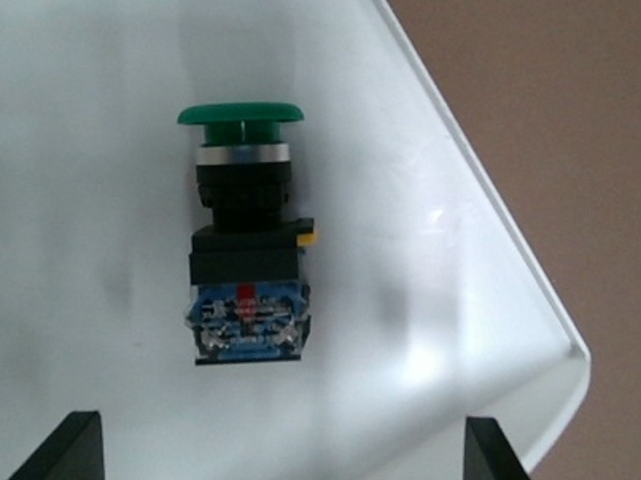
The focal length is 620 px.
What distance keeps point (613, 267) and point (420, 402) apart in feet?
0.41

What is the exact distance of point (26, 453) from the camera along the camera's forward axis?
0.731ft

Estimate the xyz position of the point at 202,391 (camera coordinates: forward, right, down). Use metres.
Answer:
(0.219, -0.041, 0.053)

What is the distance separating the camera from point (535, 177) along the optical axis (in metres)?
0.28

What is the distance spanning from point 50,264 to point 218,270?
7.1 centimetres

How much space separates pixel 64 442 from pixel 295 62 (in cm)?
13.4

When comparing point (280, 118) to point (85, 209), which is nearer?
point (280, 118)

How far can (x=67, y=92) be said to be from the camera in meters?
0.21

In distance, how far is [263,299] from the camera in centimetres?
18.7

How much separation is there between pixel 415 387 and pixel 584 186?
0.13 metres

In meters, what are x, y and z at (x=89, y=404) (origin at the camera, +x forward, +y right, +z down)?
(0.221, -0.081, 0.058)

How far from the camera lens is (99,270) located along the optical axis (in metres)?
0.22

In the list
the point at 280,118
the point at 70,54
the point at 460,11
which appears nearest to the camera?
the point at 280,118

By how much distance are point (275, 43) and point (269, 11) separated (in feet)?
0.04

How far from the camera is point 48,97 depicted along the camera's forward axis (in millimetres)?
210

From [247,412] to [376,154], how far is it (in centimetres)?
10.0

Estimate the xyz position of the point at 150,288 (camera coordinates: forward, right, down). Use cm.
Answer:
(21.6, -5.9, 1.7)

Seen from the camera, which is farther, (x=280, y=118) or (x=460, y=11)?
(x=460, y=11)

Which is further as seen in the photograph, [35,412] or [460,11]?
[460,11]

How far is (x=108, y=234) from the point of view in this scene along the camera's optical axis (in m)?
0.21

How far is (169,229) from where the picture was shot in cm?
21.4

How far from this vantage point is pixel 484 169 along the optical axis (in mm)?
276

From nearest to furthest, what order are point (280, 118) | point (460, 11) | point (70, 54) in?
point (280, 118)
point (70, 54)
point (460, 11)
